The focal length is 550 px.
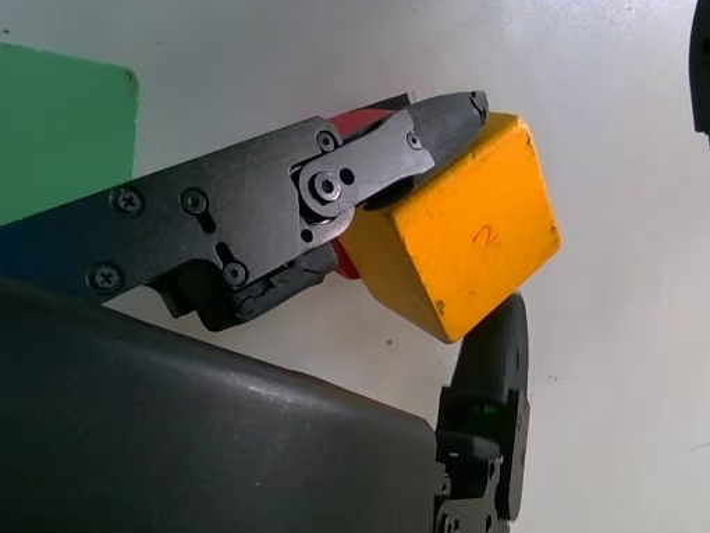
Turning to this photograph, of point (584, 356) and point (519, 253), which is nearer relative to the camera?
point (519, 253)

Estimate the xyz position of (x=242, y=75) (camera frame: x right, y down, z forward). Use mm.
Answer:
(-41, -70, 206)

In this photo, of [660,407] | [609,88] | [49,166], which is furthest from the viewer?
[660,407]

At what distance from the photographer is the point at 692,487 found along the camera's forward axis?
0.479 meters

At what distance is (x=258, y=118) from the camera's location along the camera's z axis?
8.38 inches

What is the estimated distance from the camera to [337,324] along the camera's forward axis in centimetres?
25.2

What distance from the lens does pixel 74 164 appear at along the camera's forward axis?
0.466 ft

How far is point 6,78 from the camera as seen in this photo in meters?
0.131

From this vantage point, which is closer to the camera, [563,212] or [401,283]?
[401,283]

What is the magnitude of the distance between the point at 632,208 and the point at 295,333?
0.231 metres

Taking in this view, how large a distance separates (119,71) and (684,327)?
0.415 metres

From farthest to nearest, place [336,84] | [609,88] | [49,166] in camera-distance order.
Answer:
[609,88] → [336,84] → [49,166]

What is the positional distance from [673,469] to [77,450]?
0.525 metres

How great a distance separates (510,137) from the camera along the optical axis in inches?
5.96

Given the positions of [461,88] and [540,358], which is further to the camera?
[540,358]

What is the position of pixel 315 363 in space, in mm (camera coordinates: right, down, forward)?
(-18, 45, 252)

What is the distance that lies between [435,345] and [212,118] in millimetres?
156

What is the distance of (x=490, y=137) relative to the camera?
0.491ft

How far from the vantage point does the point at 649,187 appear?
33.9 cm

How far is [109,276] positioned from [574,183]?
28.2cm

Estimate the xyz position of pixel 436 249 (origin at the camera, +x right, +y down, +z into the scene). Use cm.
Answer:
(2.2, -0.5, 14.9)

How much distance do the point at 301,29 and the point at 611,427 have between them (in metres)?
0.344

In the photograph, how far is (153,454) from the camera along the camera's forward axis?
0.190ft
